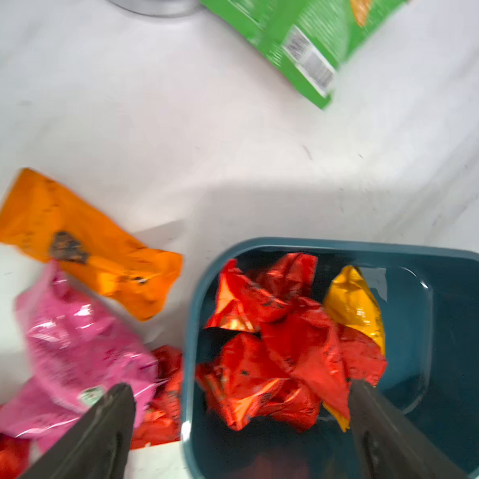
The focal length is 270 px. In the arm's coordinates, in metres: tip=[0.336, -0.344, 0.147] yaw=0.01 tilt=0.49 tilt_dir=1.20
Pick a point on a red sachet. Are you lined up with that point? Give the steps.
Red sachet: pixel (159, 428)
Where the gripper would land: (201, 317)
Offset right in the picture ≈ -0.029 m
Offset up in the picture ≈ -0.077 m
Picture right, in the arm's axes = (cos(yaw), sin(yaw)) = (cos(0.01), sin(0.01)) = (1.000, 0.010)
Picture up, in the arm's axes = (-sin(yaw), cos(yaw)) = (-0.010, 1.000)
Move = offset right × picture right + offset up × picture up = -0.029 × (1.000, 0.010) + (-0.077) × (-0.010, 1.000) = (-0.028, -0.077) m
Goal = tip + move = (0.336, -0.344) + (-0.028, -0.077) = (0.308, -0.421) m
Distance to move = √((-0.028)² + (-0.077)²) = 0.082 m
Lined up (within 0.02 m)? 0.082 ≥ 0.02, so no
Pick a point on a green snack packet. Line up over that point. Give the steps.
Green snack packet: pixel (305, 35)
Where the gripper would land: (201, 317)
Offset right in the picture ≈ 0.072 m
Offset up in the picture ≈ 0.178 m
Picture right, in the arm's axes = (cos(yaw), sin(yaw)) = (cos(0.01), sin(0.01)) = (1.000, 0.010)
Picture up, in the arm's axes = (-sin(yaw), cos(yaw)) = (-0.010, 1.000)
Move = offset right × picture right + offset up × picture up = 0.072 × (1.000, 0.010) + 0.178 × (-0.010, 1.000) = (0.070, 0.179) m
Goal = tip + move = (0.336, -0.344) + (0.070, 0.179) = (0.406, -0.165) m
Distance to move = √(0.070² + 0.179²) = 0.192 m
Lined up before the move (within 0.02 m)? 0.192 ≥ 0.02, so no
